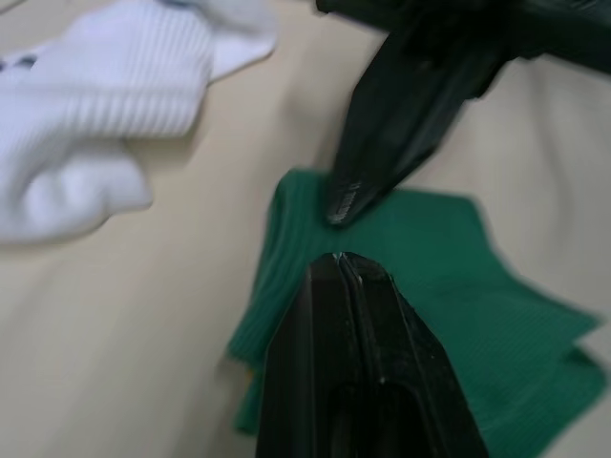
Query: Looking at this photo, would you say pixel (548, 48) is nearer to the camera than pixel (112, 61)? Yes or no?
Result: Yes.
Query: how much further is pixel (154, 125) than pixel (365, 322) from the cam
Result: ~3.1 in.
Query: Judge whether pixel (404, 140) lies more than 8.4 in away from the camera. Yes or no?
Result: No.
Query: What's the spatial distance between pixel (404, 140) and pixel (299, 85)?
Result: ~4.9 in.
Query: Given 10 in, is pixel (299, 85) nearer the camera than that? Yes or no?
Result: Yes.
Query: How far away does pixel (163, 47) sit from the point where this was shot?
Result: ~7.5 in.
